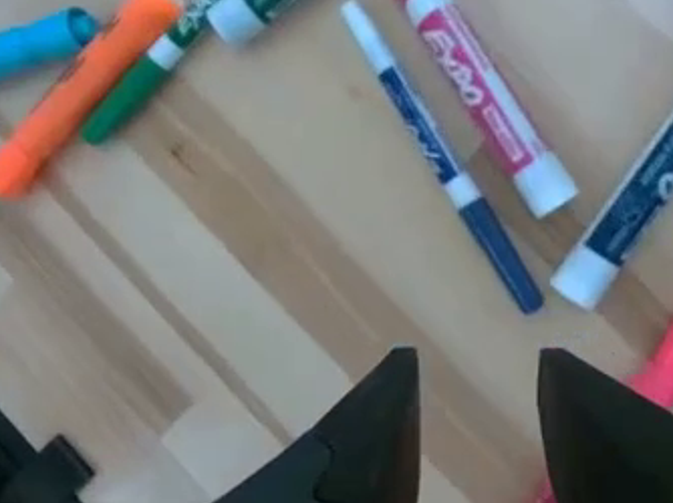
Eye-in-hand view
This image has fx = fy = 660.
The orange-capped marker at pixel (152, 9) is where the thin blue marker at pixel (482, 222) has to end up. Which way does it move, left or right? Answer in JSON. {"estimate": "left"}
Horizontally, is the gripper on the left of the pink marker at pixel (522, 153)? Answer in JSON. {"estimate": true}
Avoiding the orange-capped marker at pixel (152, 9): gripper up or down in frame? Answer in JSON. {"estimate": "down"}
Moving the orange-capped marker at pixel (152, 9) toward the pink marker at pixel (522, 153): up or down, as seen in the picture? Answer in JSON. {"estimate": "down"}
